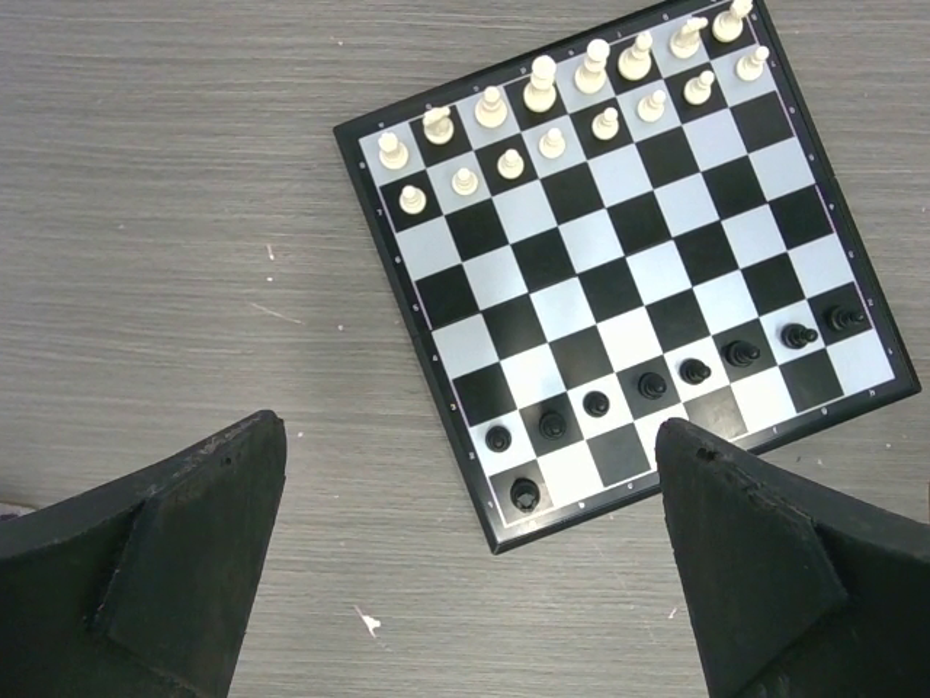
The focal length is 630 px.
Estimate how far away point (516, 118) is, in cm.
38.9
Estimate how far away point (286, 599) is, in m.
0.40
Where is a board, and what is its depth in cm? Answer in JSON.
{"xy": [666, 243], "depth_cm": 38.5}
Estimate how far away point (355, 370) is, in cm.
40.2
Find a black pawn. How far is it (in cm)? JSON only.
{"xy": [798, 335], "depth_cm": 37.2}
